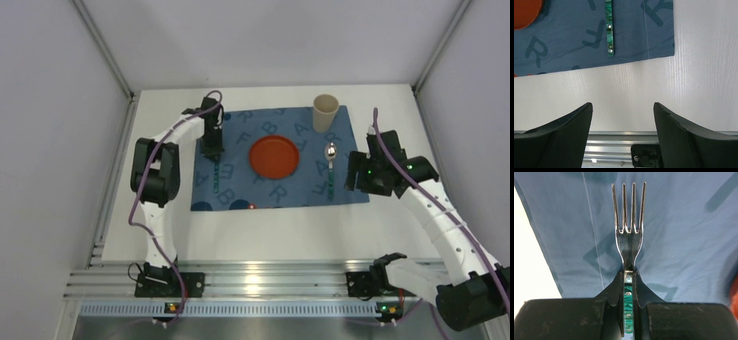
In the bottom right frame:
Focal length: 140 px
Query: Estimate the camera's range to the steel fork located at (629,238). (Unit: m)
Result: 0.113
Query: which is deeper the surface at (701,191) or the surface at (546,274)
Result: surface at (546,274)
Query: Estimate the true distance between the steel fork located at (629,238) and the surface at (711,294). (Unit: m)
Result: 0.134
Query: What's the distance from my viewpoint to the surface at (718,252)? (Unit: m)
Result: 0.134
Query: Please give distance of the surface at (718,252) from the surface at (565,291). (Unit: m)
Result: 0.171
Query: Distance of the surface at (724,254) relative to the surface at (552,330)? (Unit: m)
Result: 0.156
